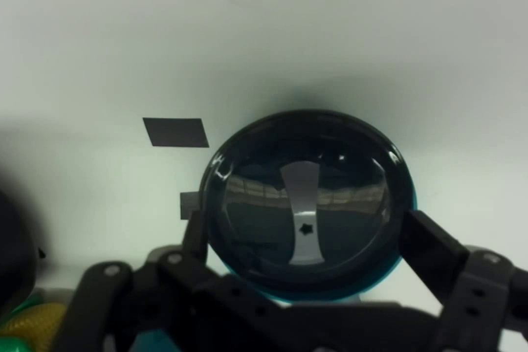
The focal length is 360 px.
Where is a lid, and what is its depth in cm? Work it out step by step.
Location: (308, 187)
Edges: (201, 206), (413, 203)
Apparent size = sqrt((413 - 201)^2 + (206 - 203)^2) = 212 px
Actual size: about 10.9 cm
Distance from the camera = focal length * actual size / apparent size = 360 * 10.9 / 212 = 18.5 cm
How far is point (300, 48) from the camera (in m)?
0.196
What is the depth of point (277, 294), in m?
0.204
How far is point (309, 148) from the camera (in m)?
0.179
